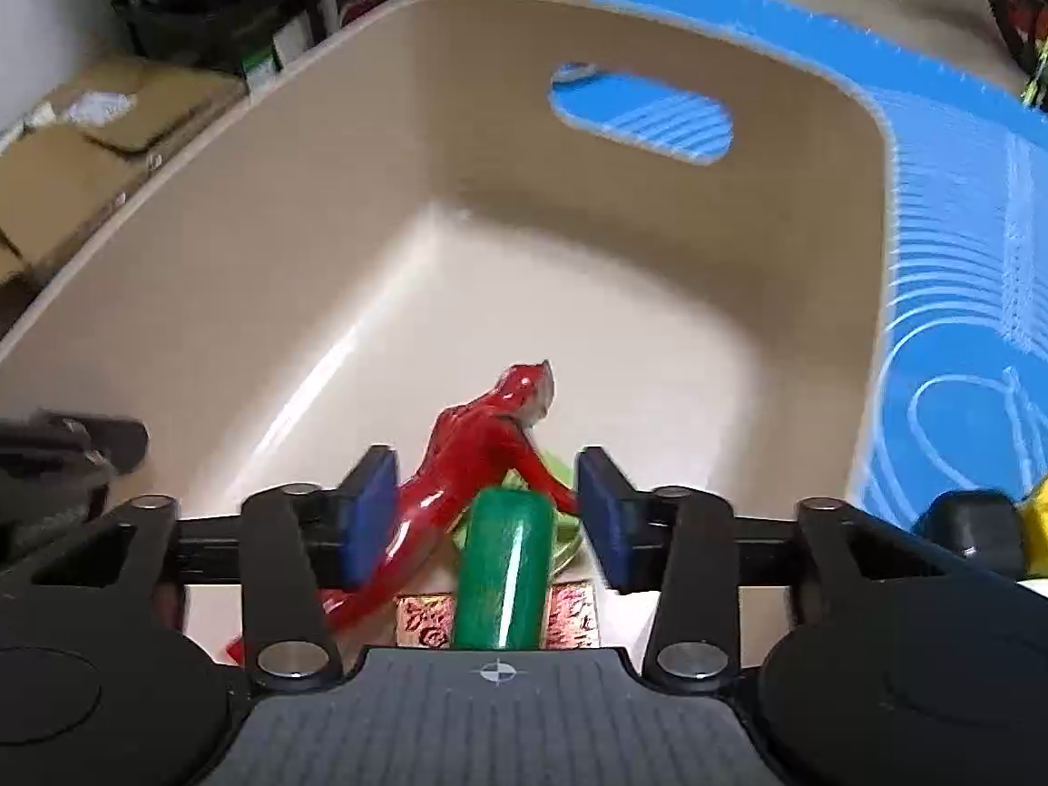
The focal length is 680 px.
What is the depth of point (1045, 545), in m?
0.189
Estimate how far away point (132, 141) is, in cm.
76.9
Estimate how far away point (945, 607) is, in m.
0.057
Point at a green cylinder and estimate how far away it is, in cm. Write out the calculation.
Pixel: (504, 576)
Edges: (460, 566), (549, 576)
Span in the image = √((549 − 460)² + (576 − 566)²) = 90 px
Actual span ≈ 2.4 cm
Depth = focal length × actual span ÷ span in the image = 680 × 2.4 ÷ 90 = 18.1 cm
